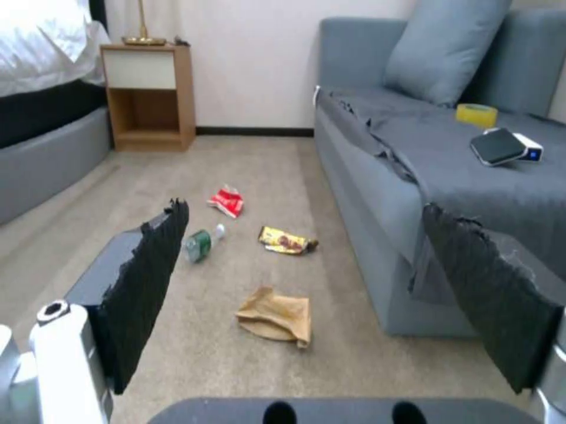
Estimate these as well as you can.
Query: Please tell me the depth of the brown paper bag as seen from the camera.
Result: 67.9 cm, roughly.
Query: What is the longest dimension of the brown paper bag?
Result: It's 17.6 cm long.
